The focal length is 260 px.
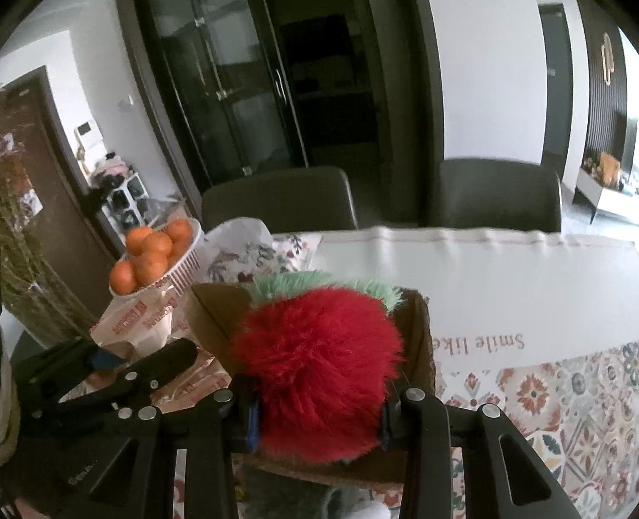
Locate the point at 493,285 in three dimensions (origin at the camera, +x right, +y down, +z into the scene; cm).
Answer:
(28.0, 3.7, 35.3)

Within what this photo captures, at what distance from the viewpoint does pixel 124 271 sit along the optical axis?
397 mm

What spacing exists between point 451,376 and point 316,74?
1.429 m

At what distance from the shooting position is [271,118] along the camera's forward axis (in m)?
1.246

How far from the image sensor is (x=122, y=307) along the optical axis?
123mm

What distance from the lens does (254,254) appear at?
16.47 inches

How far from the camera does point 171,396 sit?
0.126 m

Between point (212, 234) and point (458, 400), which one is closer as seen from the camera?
point (458, 400)

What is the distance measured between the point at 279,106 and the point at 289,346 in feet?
4.561

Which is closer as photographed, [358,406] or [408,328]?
[358,406]

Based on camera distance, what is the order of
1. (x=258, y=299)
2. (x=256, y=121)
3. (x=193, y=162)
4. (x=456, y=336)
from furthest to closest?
1. (x=193, y=162)
2. (x=256, y=121)
3. (x=456, y=336)
4. (x=258, y=299)

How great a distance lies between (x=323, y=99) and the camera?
122.7cm

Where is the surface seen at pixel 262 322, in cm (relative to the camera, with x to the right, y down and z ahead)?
(-2.0, 2.2, 8.9)

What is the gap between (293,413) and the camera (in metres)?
0.066

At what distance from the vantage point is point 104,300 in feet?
4.957

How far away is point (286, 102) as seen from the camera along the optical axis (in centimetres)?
117.1

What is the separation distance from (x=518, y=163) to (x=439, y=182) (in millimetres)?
226

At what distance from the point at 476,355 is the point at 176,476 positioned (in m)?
0.428

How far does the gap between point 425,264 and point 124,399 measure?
43.3cm

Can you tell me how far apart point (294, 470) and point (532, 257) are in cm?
50.9

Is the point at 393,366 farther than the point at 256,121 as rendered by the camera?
No

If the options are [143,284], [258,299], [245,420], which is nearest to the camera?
[245,420]

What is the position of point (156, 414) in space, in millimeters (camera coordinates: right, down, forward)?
(-49, 46, 57)
